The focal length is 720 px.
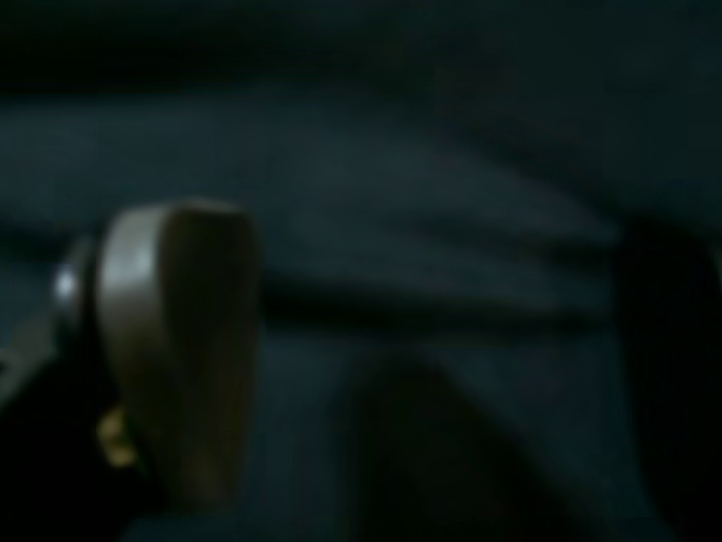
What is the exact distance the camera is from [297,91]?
0.131m

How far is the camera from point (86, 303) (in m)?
0.076

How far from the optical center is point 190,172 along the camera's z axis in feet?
0.436

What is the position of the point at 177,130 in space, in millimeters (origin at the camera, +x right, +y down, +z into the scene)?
(-32, -25, 136)

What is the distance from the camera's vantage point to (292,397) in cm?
11.8

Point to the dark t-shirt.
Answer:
(514, 38)

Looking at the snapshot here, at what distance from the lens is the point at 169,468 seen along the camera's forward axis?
82 mm

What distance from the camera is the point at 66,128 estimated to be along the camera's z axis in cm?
14.2

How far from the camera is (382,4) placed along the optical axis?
12.7cm

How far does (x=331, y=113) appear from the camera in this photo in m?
0.128

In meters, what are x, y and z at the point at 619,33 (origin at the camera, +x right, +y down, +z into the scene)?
(0.043, -0.039, 0.119)
